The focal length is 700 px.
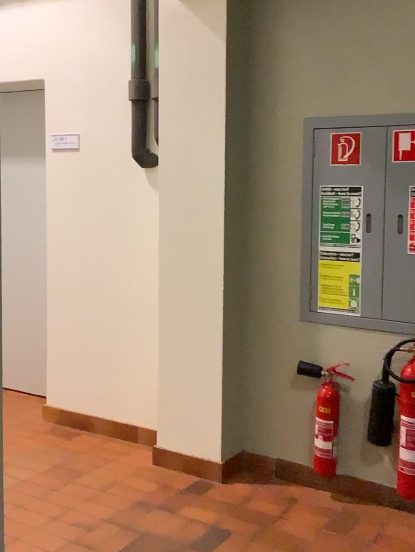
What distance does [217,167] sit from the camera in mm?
3240

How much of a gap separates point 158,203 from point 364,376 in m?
1.30

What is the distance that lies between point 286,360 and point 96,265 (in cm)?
127

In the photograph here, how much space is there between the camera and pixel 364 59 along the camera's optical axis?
9.82 feet

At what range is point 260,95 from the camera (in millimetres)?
3303

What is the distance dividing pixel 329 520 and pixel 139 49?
234 cm

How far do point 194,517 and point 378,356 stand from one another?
3.45 feet

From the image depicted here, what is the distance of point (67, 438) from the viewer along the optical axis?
3.92 metres

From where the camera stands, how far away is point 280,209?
3.30 metres

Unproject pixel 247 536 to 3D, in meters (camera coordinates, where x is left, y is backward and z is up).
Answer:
(-0.16, -2.87, -1.05)

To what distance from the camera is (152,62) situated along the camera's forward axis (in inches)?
133

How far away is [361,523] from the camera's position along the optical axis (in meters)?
2.96

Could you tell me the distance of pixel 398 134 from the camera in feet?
9.69

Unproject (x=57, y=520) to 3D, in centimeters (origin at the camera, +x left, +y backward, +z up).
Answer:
(63, -301, -102)

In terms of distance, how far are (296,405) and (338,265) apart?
73 cm

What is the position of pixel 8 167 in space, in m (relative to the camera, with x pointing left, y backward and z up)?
(1.25, -4.39, 0.69)

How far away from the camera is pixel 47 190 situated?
418 cm

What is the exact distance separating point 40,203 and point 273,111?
1.71m
